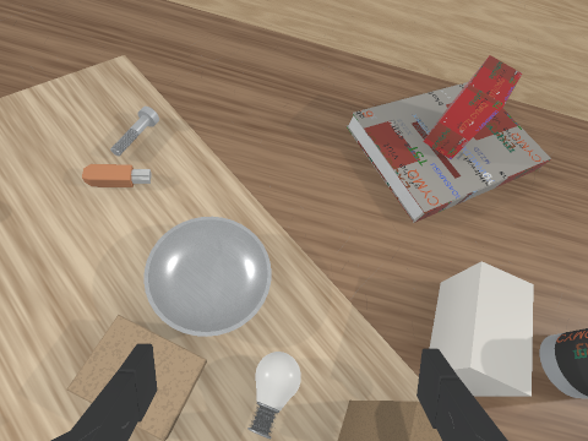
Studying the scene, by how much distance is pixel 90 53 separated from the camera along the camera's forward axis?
362 mm

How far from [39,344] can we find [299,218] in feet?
0.733

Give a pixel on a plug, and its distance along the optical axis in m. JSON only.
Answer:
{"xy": [114, 175], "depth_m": 0.282}

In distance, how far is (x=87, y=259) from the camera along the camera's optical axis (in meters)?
0.259

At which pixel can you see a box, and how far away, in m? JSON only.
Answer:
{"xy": [169, 373], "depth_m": 0.216}

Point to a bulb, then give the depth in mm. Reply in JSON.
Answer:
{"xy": [273, 388], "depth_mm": 219}

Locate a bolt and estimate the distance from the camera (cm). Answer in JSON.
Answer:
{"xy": [136, 130], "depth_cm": 31.0}

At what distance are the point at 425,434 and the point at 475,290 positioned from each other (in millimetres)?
132

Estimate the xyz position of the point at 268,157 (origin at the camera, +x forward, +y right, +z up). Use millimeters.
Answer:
(344, -27, 65)

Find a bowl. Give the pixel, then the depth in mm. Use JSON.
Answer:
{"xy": [207, 276], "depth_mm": 269}

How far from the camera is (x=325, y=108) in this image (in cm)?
39.5

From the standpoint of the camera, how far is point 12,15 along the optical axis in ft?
1.197

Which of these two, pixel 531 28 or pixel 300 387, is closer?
pixel 300 387

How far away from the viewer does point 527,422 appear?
0.901ft

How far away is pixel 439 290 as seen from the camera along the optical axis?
1.027 feet

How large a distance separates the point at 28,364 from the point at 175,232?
13.1 centimetres

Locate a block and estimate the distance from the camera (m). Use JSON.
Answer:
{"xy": [486, 330], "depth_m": 0.243}

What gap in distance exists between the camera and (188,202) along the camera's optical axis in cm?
30.0

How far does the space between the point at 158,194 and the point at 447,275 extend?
278 millimetres

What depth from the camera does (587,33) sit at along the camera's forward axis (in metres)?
0.476

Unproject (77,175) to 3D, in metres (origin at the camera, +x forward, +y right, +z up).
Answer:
(0.290, -0.195, 0.040)
